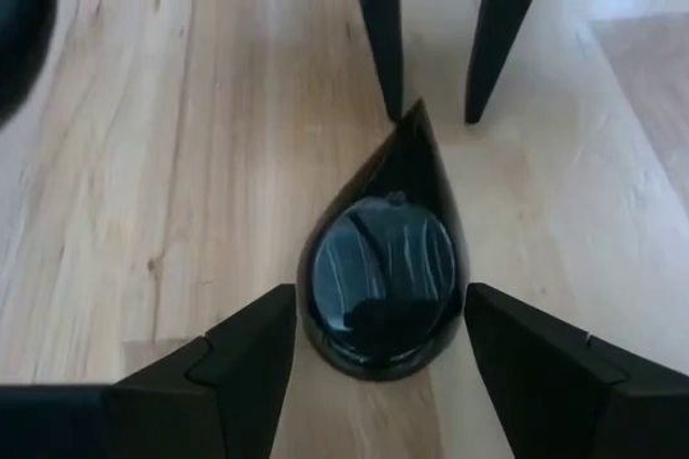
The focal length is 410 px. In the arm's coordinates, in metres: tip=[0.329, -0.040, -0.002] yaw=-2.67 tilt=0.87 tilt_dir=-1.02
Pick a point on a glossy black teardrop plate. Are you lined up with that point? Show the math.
Glossy black teardrop plate: at (387, 333)
Where the gripper would land if lowered straight down: (384, 305)
Gap right in the picture ≈ 0.000 m
Gap up in the picture ≈ -0.008 m
Picture right, in the arm's axes = (cos(yaw), sin(yaw)) = (cos(-2.67), sin(-2.67)) = (-0.891, -0.454)
Picture up, in the arm's axes = (-sin(yaw), cos(yaw)) = (0.454, -0.891)
Move = gap right * picture right + gap up * picture up = 0.000 * (-0.891, -0.454) + (-0.008) * (0.454, -0.891) = (-0.004, 0.007) m
New position = tip + move = (0.329, -0.040) + (-0.004, 0.007) = (0.325, -0.033) m
Length of the move = sqrt((-0.004)^2 + 0.007^2) = 0.008 m
Lined up (within 0.02 m)? 0.008 < 0.02, so yes
